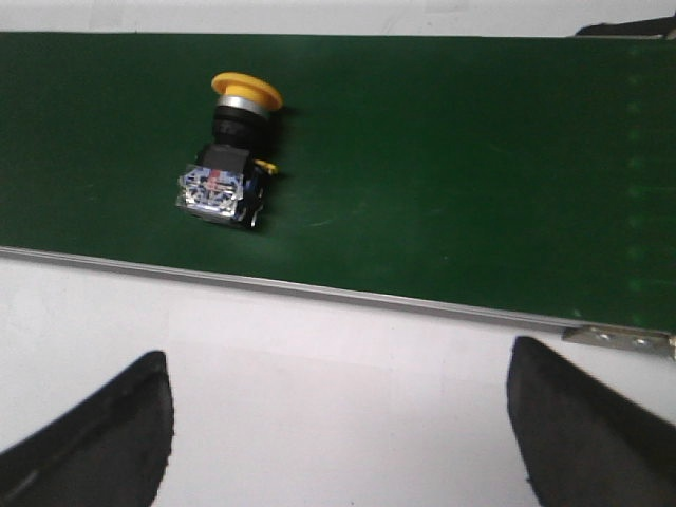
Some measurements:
[request] In this picture, how far from the camera is the surface at (260,377) (mm)?
[reply] Its depth is about 339 mm.
[request] How far is the surface at (575,270) from where the picture was taken (mm)?
[reply] Looks like 251 mm.
[request] Give me the depth of the surface at (112,205). Give it in mm.
[reply] Depth: 311 mm.
